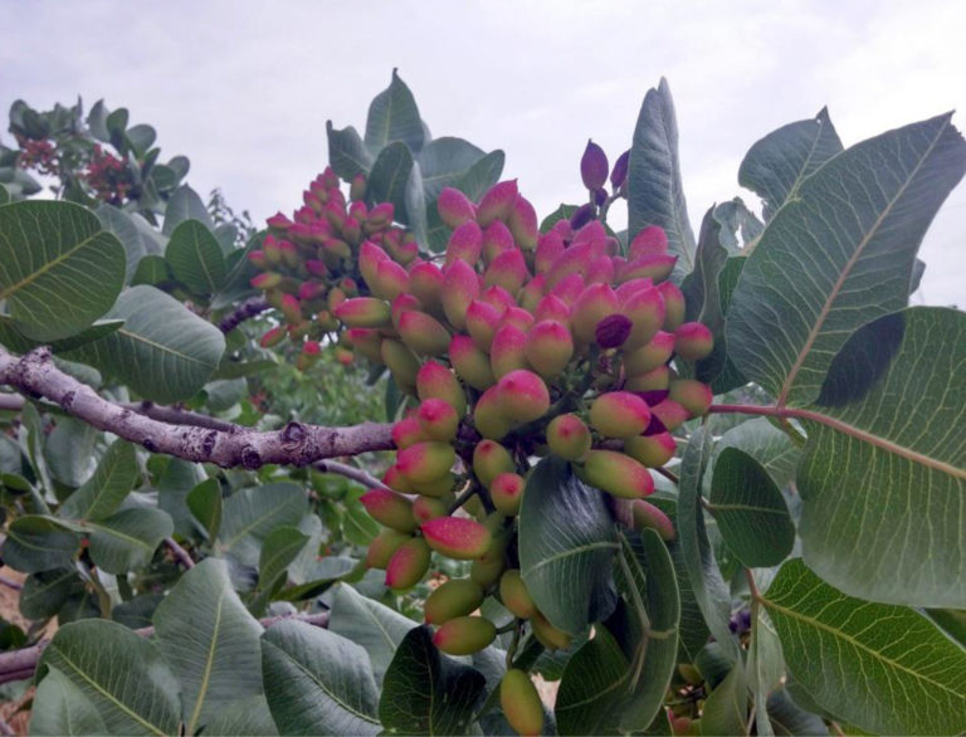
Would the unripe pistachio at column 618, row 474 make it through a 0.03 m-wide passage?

Yes.

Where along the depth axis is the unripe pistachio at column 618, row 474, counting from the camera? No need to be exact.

0.34 m.

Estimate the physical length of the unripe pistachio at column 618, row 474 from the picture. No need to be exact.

0.02 m.

